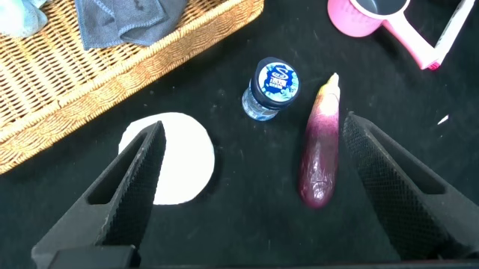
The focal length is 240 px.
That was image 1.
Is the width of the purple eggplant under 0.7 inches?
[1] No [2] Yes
[1] No
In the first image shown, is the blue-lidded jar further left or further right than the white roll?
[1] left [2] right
[2] right
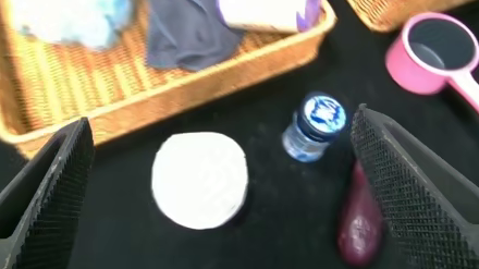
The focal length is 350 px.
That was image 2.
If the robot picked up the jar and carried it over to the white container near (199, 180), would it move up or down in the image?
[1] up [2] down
[2] down
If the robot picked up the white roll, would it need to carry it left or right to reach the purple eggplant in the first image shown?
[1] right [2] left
[1] right
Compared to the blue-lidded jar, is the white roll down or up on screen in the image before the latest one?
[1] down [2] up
[1] down
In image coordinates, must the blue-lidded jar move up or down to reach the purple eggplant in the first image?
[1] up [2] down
[2] down
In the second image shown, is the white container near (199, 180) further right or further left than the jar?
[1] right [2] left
[2] left
